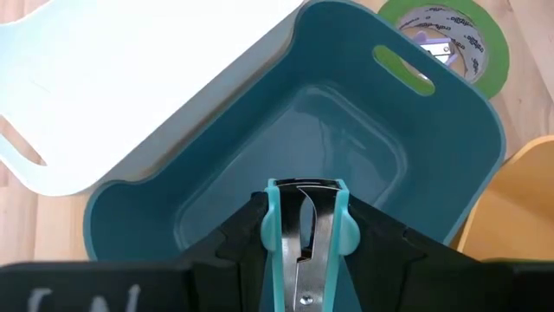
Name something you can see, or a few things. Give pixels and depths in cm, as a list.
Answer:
- teal staple remover (302, 227): 9.7 cm

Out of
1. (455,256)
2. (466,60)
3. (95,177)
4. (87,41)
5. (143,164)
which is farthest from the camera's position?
(466,60)

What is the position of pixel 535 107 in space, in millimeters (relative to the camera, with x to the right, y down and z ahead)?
(232, -47, 251)

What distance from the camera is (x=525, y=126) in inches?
9.61

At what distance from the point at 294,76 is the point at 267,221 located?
157mm

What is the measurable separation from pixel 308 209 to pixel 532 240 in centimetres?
22.5

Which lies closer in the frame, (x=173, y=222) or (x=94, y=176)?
(x=94, y=176)

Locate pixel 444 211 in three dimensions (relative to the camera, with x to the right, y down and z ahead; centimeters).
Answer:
(8.9, 2.8, 15.1)

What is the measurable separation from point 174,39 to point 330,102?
0.485 feet

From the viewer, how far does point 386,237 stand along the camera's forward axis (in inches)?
2.72

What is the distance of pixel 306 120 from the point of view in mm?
232

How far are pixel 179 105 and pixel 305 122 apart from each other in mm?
113

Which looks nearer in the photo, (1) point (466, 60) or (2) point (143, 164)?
(2) point (143, 164)

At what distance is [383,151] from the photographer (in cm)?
22.7

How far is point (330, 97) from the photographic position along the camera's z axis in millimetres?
238

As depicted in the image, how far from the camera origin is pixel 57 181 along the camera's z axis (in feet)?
0.437

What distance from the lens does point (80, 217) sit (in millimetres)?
207

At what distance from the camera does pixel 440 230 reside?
0.141 metres
